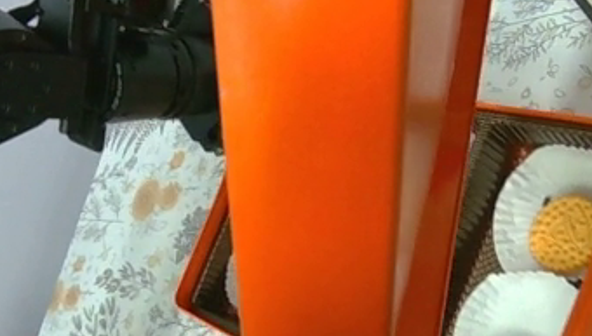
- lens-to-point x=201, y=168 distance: 28.9 in
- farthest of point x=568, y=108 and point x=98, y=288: Point x=98, y=288
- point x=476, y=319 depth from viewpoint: 16.8 in
